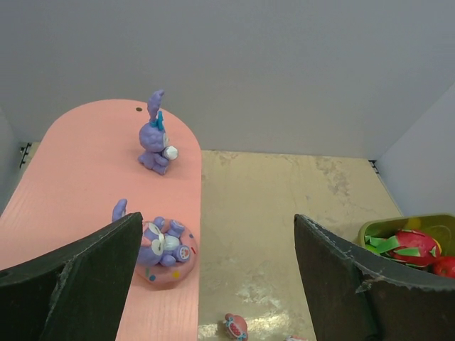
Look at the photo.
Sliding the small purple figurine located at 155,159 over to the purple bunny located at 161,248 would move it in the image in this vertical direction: down.
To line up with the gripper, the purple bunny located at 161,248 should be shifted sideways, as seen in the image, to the right.
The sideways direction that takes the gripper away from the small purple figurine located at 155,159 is right.
